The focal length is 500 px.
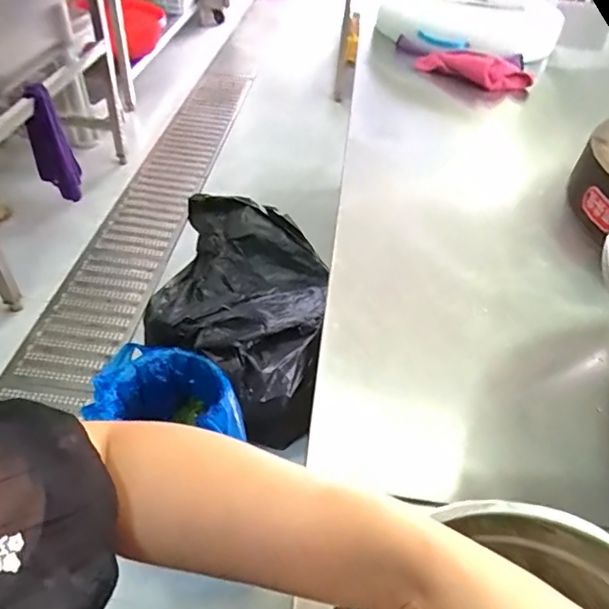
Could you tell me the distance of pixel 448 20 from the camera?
1.334 meters

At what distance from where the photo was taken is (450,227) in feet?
2.277

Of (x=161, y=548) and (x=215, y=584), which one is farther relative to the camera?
(x=215, y=584)

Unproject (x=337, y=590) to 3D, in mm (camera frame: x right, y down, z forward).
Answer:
(17, 144, 252)

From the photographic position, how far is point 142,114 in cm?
239.1

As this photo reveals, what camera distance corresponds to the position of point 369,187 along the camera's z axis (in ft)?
2.455

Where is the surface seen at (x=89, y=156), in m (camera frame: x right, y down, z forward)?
(-0.902, -0.621, 2.098)

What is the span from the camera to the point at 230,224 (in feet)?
4.507

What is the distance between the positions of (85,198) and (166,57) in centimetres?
108.8

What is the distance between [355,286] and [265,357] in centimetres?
69.1

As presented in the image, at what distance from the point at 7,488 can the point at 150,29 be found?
2.704 meters

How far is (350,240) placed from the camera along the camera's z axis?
64.2 centimetres

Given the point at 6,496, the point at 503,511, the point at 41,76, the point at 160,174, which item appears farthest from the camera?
the point at 160,174

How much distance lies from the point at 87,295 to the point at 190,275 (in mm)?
486

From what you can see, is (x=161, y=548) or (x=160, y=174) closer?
(x=161, y=548)

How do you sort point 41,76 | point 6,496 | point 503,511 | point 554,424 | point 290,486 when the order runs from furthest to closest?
1. point 41,76
2. point 554,424
3. point 503,511
4. point 290,486
5. point 6,496

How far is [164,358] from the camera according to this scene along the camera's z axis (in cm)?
114.7

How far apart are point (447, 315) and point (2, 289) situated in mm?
1379

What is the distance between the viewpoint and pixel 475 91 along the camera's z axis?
1074 mm

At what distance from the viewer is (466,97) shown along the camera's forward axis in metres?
1.061

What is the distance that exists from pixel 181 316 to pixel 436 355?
82.3 cm

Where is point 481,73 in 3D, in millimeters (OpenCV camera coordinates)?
(363, -474, 1030)

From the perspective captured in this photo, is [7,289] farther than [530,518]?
Yes
